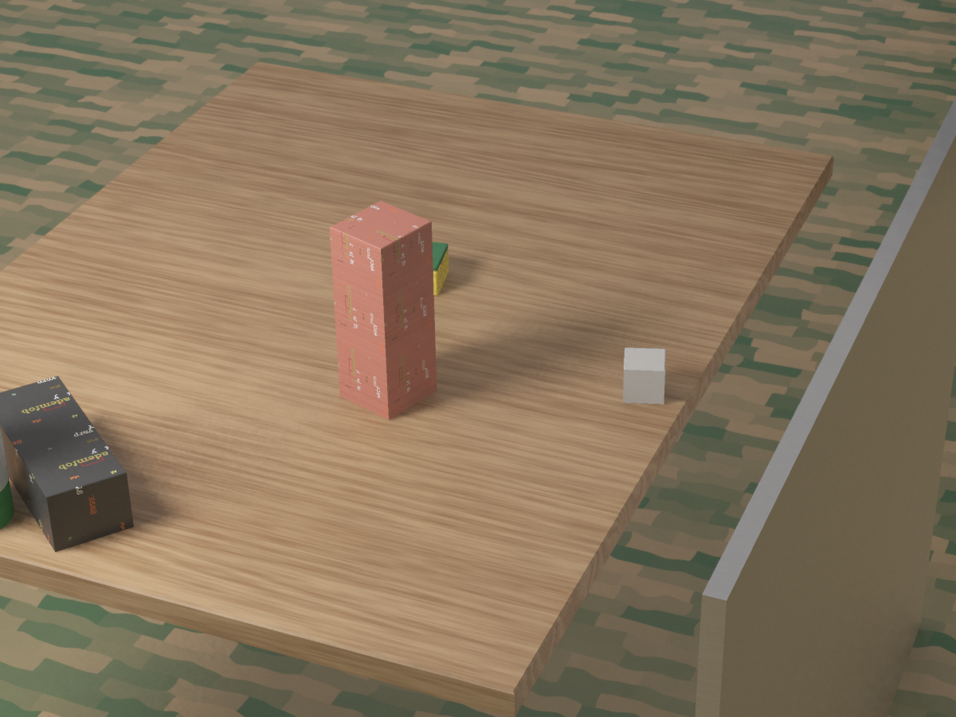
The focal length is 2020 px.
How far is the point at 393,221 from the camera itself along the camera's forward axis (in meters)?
2.025

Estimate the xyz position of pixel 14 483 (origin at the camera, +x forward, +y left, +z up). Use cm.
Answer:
(199.2, 45.6, -12.4)

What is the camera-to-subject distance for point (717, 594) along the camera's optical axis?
1.582 m

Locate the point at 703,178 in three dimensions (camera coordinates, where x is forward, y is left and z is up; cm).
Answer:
(253.4, -28.2, 22.5)

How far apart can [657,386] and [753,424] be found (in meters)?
1.292

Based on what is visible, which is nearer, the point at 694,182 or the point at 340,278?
the point at 340,278

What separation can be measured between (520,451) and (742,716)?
41.1 centimetres

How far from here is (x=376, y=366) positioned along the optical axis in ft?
6.765

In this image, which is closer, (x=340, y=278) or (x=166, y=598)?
(x=166, y=598)

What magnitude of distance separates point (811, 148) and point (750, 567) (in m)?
2.684

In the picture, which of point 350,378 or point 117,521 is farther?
point 350,378

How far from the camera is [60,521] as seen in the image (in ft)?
6.210

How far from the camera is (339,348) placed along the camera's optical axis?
2.092 metres

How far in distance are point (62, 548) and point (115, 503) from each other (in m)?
0.065

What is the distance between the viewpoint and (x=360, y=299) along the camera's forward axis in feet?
6.672

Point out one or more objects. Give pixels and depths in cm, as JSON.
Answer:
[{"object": "box", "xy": [62, 465], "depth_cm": 191.5}]

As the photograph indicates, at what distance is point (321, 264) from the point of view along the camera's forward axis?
236.5 centimetres

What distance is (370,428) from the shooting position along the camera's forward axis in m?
2.076
